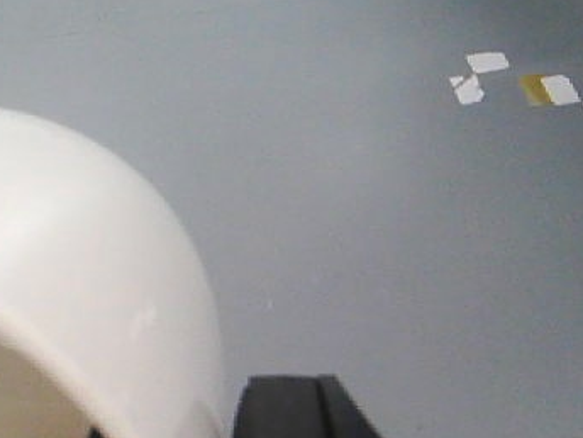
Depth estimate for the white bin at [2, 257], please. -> 8.7 cm.
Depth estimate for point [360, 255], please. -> 129.4 cm.
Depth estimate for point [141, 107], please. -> 149.6 cm.
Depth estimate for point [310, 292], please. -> 125.9 cm.
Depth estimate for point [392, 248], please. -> 129.6 cm.
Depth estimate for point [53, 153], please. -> 11.2 cm.
